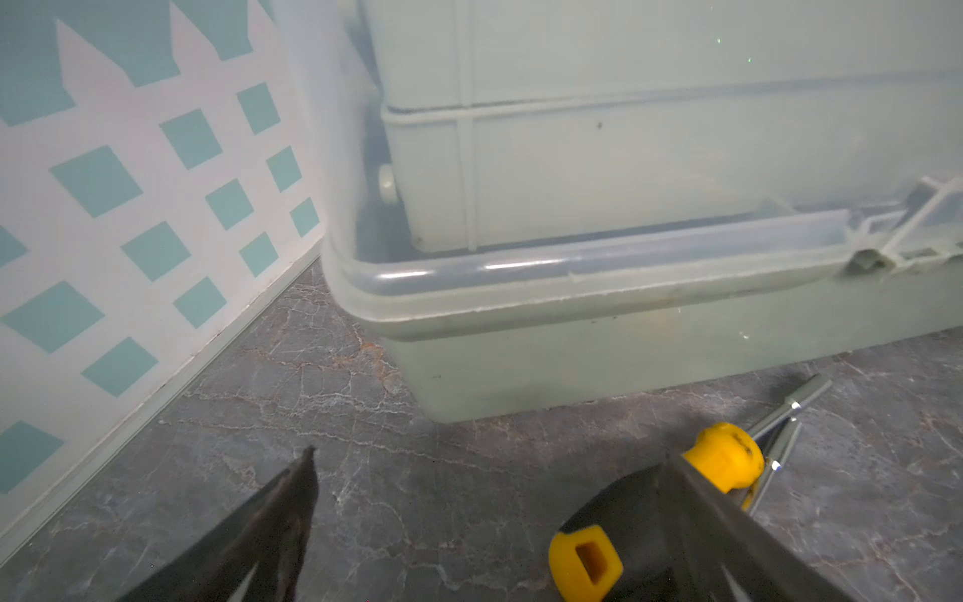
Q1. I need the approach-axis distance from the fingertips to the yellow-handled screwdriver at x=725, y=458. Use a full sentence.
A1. The along-axis distance from the fingertips to the yellow-handled screwdriver at x=725, y=458 works out to 3.7 centimeters.

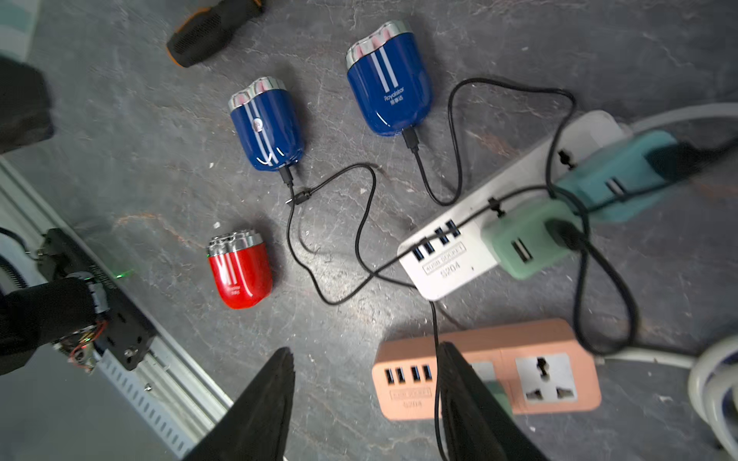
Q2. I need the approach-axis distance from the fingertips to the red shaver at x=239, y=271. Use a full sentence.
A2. The along-axis distance from the fingertips to the red shaver at x=239, y=271 works out to 13.2 centimeters.

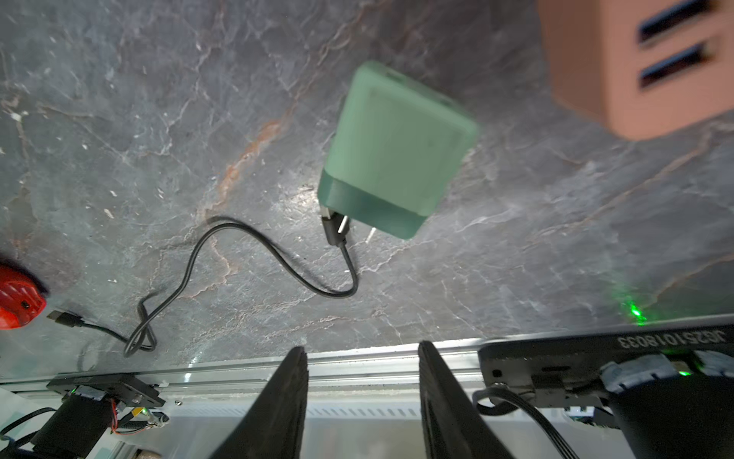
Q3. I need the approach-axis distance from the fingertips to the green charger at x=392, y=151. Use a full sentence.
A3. The along-axis distance from the fingertips to the green charger at x=392, y=151 works out to 1.8 centimeters.

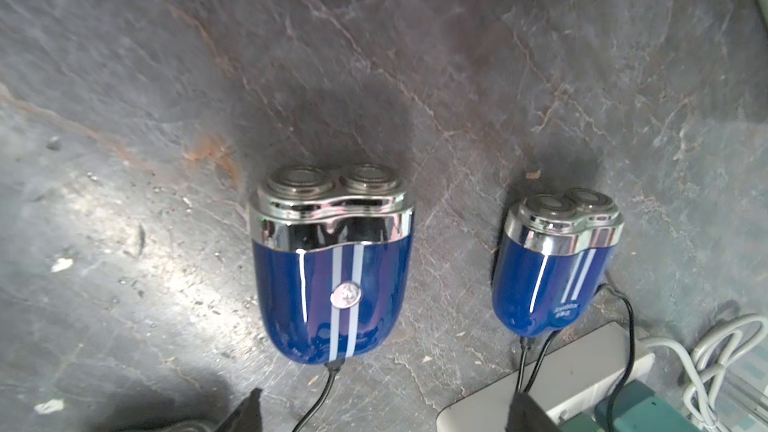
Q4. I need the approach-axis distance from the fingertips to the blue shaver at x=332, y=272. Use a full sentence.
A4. The along-axis distance from the fingertips to the blue shaver at x=332, y=272 works out to 2.6 centimeters.

